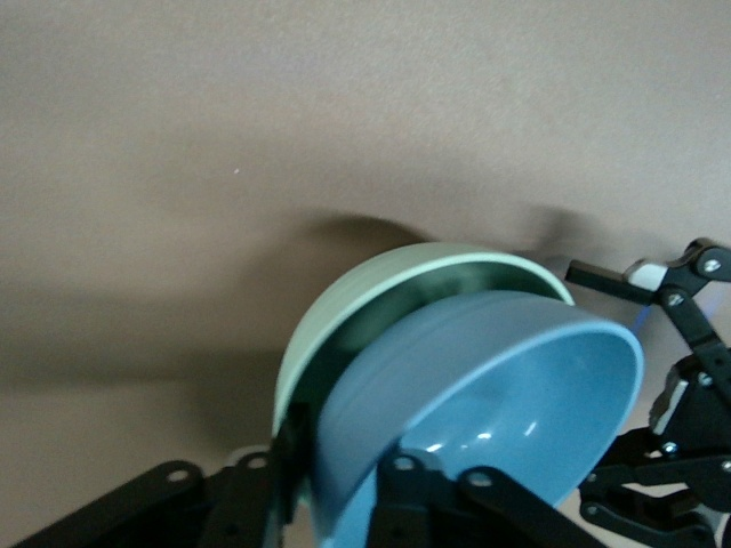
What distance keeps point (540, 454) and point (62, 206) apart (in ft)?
0.703

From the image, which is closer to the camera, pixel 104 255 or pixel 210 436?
pixel 104 255

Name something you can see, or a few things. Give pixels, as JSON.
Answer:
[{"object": "green bowl", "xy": [377, 299]}]

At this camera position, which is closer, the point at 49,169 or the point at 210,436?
the point at 49,169

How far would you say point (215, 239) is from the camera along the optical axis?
0.564 feet

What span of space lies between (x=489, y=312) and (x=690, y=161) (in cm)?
19.2

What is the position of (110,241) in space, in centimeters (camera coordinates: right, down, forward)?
(-9.4, -1.4, 15.9)

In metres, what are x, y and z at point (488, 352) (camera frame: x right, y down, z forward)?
(0.033, 0.020, 0.122)

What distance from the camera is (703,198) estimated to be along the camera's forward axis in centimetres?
25.9

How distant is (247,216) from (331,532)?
11.4cm

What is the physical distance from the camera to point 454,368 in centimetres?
12.2

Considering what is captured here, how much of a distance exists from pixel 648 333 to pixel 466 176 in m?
0.175

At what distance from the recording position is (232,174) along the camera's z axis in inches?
6.46

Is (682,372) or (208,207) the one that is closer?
(208,207)

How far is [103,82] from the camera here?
5.48 inches

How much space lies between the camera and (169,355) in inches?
7.32

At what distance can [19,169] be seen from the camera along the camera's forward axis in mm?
141

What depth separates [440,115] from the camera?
182 millimetres
